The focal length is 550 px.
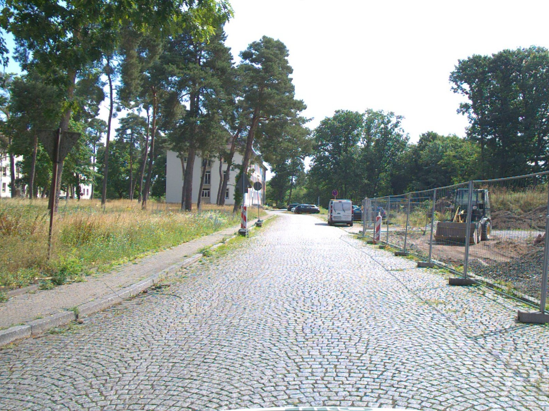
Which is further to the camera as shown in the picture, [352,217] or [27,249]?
[352,217]

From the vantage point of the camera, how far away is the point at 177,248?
18241mm

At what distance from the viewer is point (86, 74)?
9.05 meters

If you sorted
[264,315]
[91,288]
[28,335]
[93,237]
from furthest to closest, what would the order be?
1. [93,237]
2. [91,288]
3. [264,315]
4. [28,335]

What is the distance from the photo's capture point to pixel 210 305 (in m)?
8.43

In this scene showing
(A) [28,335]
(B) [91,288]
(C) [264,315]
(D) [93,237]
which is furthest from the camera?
(D) [93,237]

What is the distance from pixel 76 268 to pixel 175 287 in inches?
77.1

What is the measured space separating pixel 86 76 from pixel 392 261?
957 cm

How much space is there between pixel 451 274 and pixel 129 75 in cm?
2242

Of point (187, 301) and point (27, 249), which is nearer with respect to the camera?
point (187, 301)

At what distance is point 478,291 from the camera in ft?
32.3

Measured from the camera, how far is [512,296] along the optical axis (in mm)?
8819

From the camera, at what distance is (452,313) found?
7906 mm

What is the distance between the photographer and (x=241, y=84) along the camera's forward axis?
2087 inches

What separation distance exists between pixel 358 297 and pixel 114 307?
3848mm

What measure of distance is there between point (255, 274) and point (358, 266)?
10.0ft

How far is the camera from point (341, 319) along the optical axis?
728 centimetres

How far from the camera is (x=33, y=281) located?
9.47m

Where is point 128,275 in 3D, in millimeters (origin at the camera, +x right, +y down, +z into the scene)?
(-2985, 1354, 11465)

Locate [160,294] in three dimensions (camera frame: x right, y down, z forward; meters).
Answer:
(-1.85, 1.37, 9.11)

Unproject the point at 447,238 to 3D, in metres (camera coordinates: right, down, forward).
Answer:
(8.00, 1.44, 25.24)

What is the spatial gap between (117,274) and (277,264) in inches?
167

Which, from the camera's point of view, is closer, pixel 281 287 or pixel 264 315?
pixel 264 315
